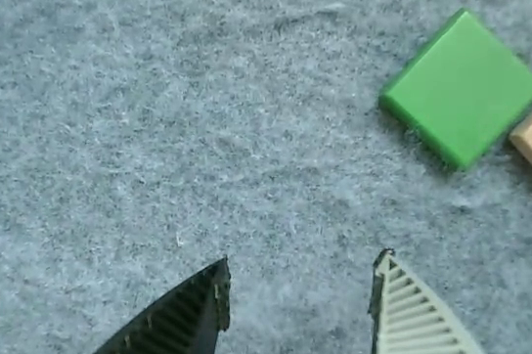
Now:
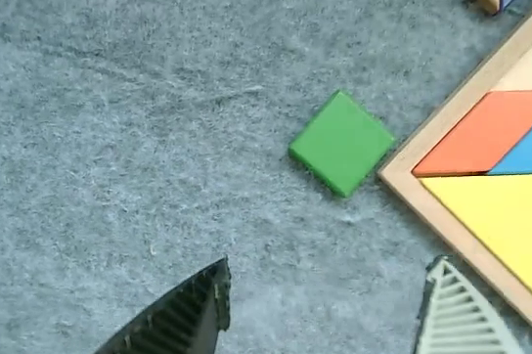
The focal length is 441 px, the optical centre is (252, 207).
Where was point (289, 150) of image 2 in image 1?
[381, 99]
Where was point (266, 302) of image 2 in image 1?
[335, 316]
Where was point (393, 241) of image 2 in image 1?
[526, 236]
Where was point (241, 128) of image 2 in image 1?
[310, 66]
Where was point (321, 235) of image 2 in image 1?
[420, 225]
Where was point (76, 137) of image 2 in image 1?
[73, 74]
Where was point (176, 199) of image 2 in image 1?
[213, 167]
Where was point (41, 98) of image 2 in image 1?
[24, 17]
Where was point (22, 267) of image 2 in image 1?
[0, 256]
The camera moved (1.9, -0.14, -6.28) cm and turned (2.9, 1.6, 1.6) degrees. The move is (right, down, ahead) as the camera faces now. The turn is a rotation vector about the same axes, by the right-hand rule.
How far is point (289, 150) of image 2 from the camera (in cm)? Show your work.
Match in image 1: (381, 99)
Lens distortion: small
With the camera's turn undone = (381, 99) rotated by (-2.9, -1.6, -1.6) degrees = (364, 120)
Shift in x = 364 - 289 = 75 px
Pixels from centre = 364 - 252 = 112 px
Depth = (focal length × move right - pixels from centre × move ahead) / shift = (441 × 1.9 - 112 × (-6.28)) / 75 = (837.9 - (-703.36)) / 75 = 1541.26 / 75 = 20.6 cm
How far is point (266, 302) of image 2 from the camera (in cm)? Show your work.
Match in image 1: (335, 316)
Lens distortion: small
With the camera's turn undone = (335, 316) rotated by (-2.9, -1.6, -1.6) degrees = (327, 337)
Shift in x = 327 - 266 = 61 px
Pixels from centre = 327 - 252 = 75 px
Depth = (focal length × move right - pixels from centre × move ahead) / shift = (441 × 1.9 - 75 × (-6.28)) / 61 = (837.9 - (-471)) / 61 = 1308.9 / 61 = 21.5 cm
